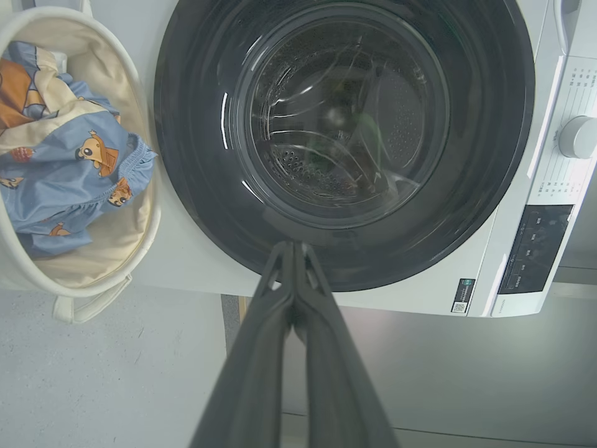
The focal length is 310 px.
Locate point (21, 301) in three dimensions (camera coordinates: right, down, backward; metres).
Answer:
(-0.460, 0.129, -0.496)

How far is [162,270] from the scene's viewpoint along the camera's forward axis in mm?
568

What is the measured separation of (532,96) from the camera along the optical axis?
0.344 meters

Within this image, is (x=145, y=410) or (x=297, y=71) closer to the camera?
(x=297, y=71)

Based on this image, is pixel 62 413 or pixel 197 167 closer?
pixel 197 167

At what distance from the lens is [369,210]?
468 mm

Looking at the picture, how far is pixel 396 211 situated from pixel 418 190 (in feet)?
0.142

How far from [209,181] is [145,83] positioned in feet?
0.557

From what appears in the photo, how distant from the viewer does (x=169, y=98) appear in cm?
39.9

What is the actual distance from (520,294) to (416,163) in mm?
286

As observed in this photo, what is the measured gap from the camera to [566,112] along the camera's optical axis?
0.375 meters

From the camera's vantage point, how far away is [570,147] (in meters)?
0.384

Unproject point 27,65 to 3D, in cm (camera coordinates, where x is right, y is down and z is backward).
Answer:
(-25.9, -15.2, -27.7)

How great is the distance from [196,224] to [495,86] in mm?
474

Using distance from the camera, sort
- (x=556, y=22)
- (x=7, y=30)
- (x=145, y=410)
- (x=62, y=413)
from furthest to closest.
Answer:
1. (x=145, y=410)
2. (x=62, y=413)
3. (x=556, y=22)
4. (x=7, y=30)

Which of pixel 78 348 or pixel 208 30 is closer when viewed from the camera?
pixel 208 30

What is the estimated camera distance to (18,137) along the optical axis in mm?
269

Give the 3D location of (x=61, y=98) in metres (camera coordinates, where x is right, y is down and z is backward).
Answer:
(-0.240, -0.128, -0.300)

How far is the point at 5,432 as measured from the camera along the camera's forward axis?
1.556 ft

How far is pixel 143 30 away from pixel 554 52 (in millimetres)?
537

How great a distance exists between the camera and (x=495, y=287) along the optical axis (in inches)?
19.25

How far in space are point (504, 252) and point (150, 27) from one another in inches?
24.14

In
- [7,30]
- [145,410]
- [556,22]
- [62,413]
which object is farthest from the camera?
[145,410]
